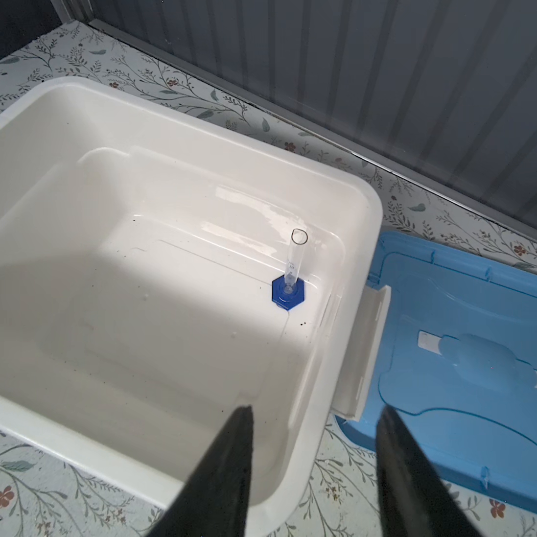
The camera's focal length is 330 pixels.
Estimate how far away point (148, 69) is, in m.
0.577
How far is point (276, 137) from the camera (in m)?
0.530
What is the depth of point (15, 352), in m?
0.346
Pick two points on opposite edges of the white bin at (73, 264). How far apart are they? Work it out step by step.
Real span ≈ 24.4 cm
Opposite edges: (50, 452), (172, 110)
Span in the image = √((172 - 50)² + (452 - 110)²) = 363 px
